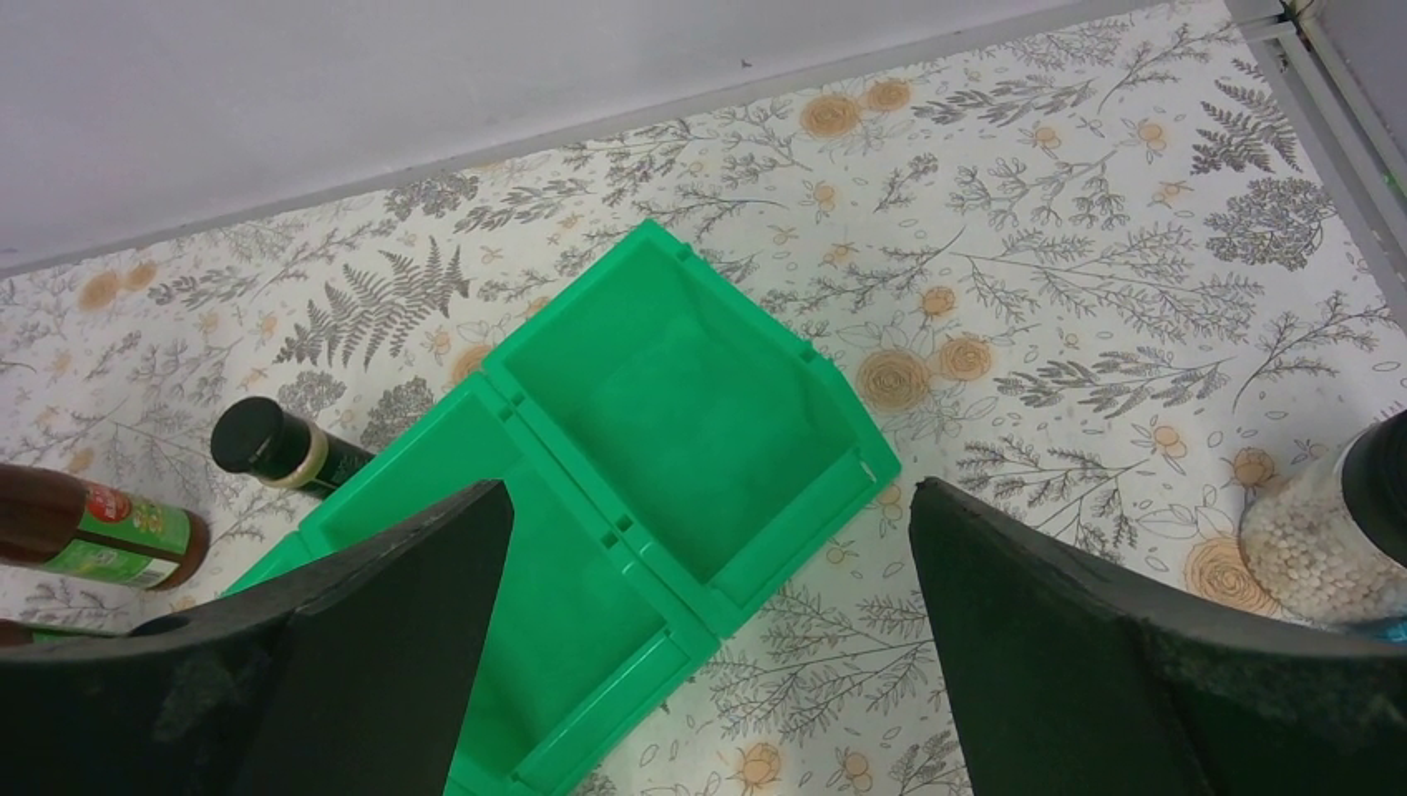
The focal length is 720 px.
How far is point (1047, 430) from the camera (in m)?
0.369
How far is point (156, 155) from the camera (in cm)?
55.5
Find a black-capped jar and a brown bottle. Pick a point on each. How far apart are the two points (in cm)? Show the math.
Black-capped jar: at (271, 446), depth ≈ 35.5 cm
Brown bottle: at (85, 531), depth ≈ 39.6 cm
Difference across the image ≈ 13.9 cm
Depth difference = 39.6 − 35.5 = 4.1 cm
Distance = √(difference across the image² + depth difference²) = √(13.9² + 4.1²) = 14.5 cm
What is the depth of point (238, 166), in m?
0.573
